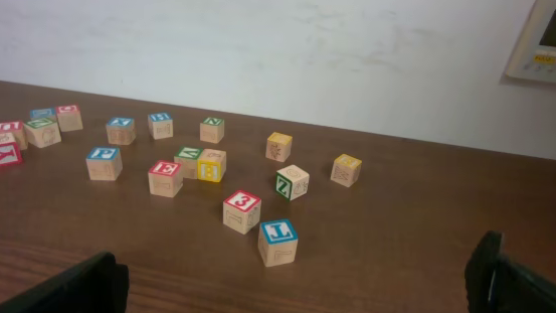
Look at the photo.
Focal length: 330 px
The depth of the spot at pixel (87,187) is 39.2cm.
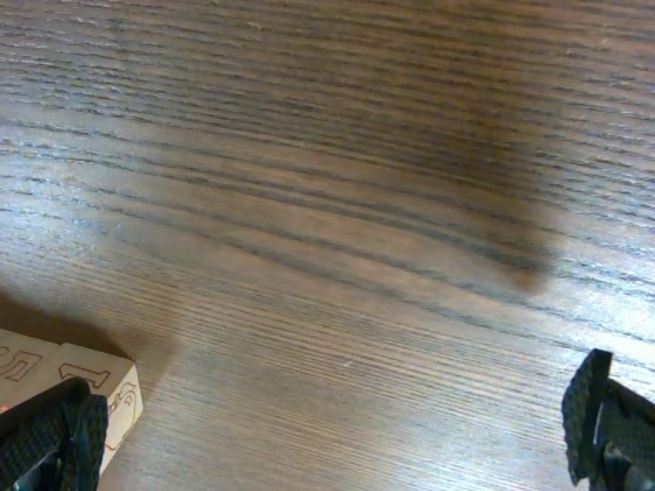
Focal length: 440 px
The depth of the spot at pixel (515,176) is 9.7cm.
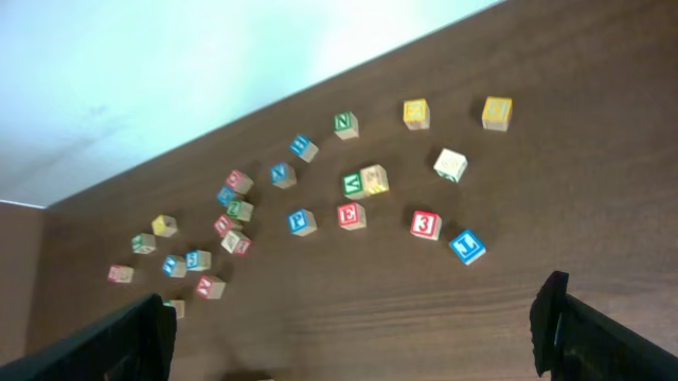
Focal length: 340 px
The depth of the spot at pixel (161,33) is 47.9cm.
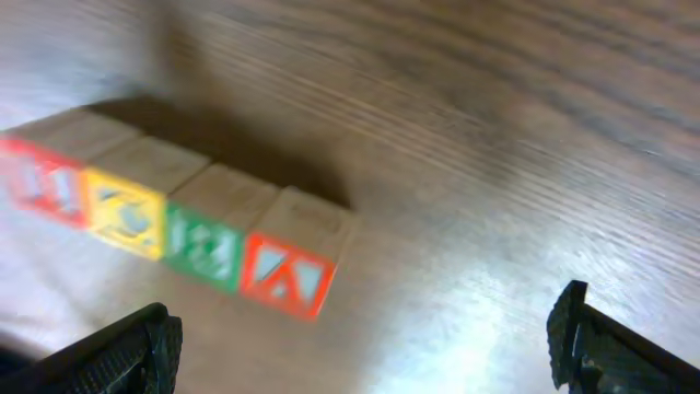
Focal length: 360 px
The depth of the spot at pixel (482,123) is 10.8cm.
